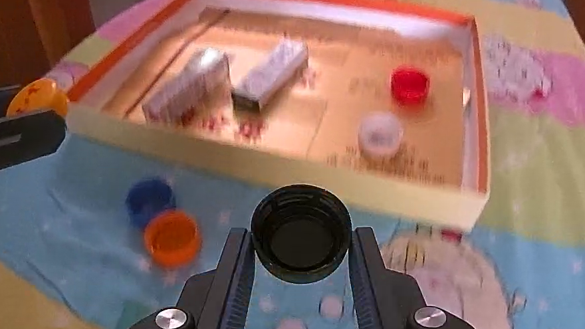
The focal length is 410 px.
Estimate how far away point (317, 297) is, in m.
0.194
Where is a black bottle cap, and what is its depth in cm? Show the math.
Pixel: (302, 229)
Edge pixels: (251, 234), (351, 234)
Size in the image = 351 − 251 = 100 px
Real size ≈ 2.9 cm
Distance = focal length × real size ÷ size in the image = 410 × 2.9 ÷ 100 = 11.9 cm
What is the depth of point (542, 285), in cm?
19.0
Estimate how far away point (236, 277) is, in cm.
9.3
